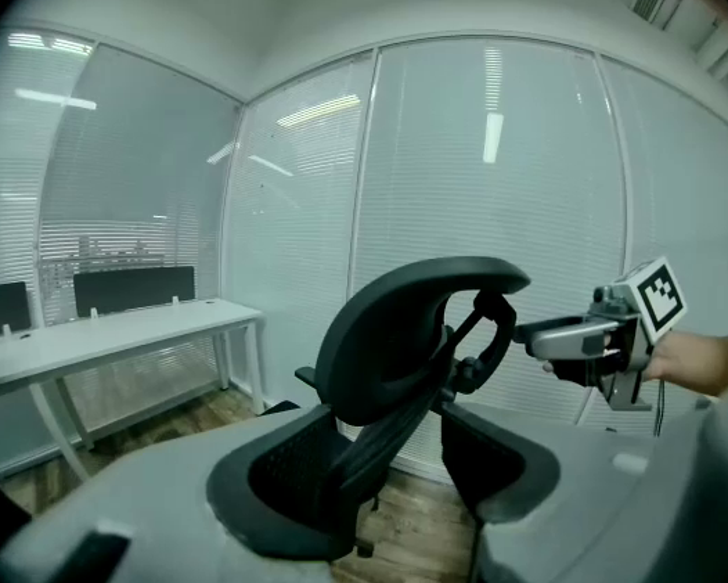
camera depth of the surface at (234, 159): 139.4 cm.
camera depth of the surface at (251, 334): 122.4 cm.
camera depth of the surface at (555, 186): 58.9 cm.
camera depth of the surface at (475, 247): 75.8 cm.
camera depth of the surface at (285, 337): 123.9 cm.
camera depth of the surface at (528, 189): 64.3 cm.
